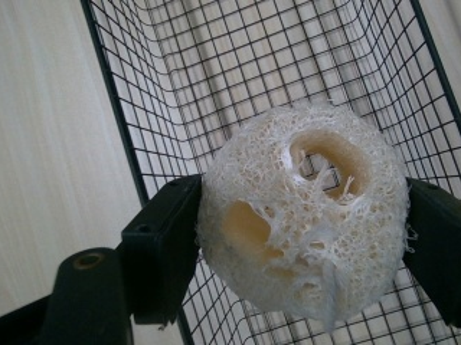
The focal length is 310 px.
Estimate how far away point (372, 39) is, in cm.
21.6
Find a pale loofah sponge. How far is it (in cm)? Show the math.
Pixel: (303, 243)
Opposite edges: (203, 180), (404, 238)
Size in pixels = sqrt((404 - 203)^2 + (238 - 180)^2) = 209 px
Actual size: about 5.7 cm
Distance = focal length * actual size / size in pixels = 310 * 5.7 / 209 = 8.5 cm
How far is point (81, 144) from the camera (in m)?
0.237
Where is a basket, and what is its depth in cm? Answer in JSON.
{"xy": [208, 61], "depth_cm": 22.8}
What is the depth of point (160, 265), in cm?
6.7
